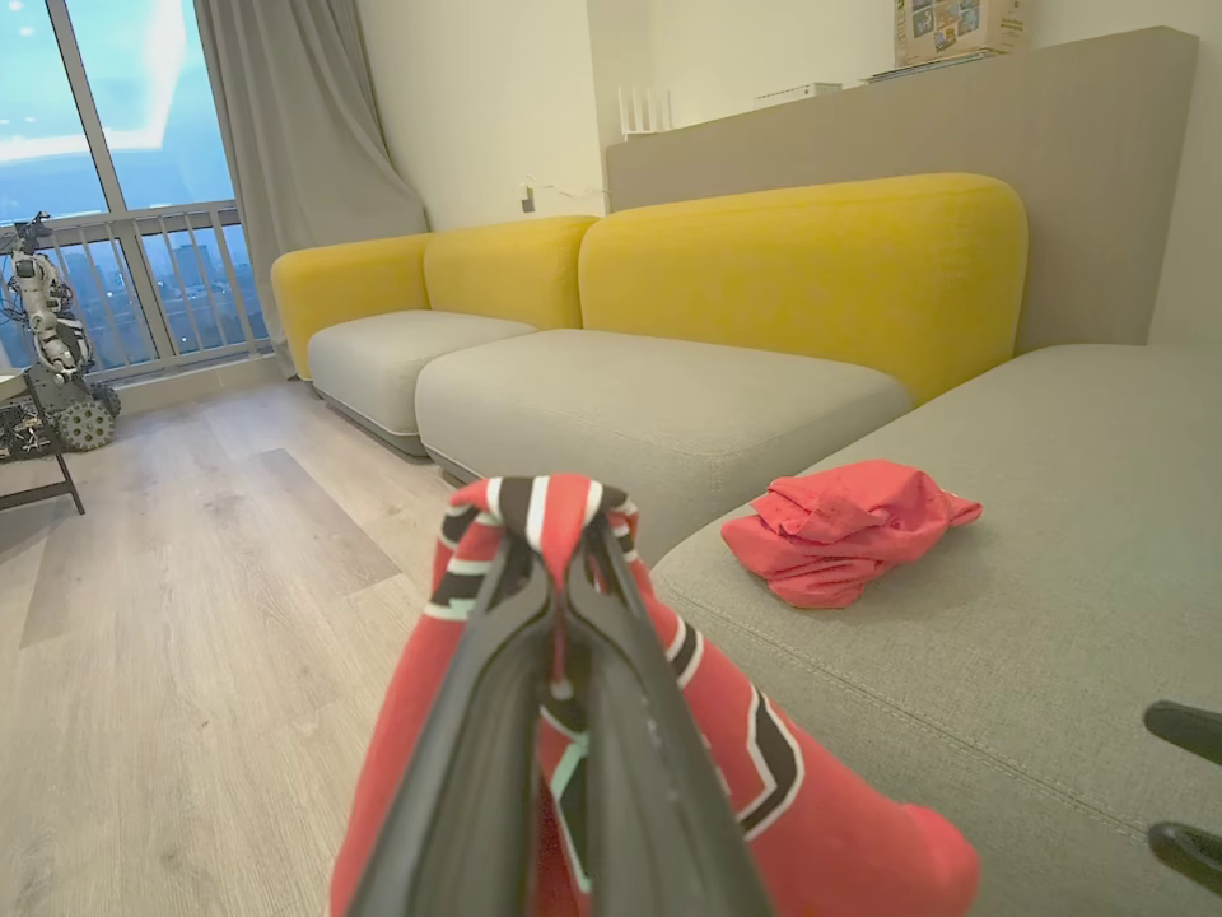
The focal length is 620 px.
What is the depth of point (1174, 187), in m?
1.12
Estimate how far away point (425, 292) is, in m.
2.93
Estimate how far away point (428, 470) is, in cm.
189.5
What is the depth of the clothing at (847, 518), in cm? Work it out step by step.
True size ~ 15.4 cm
Edges: (761, 575), (921, 471)
Size in the image = sqrt((921 - 761)**2 + (575 - 471)**2) = 191 px
Distance from the camera = focal length * true size / size in the image = 620 * 15.4 / 191 = 50.0 cm
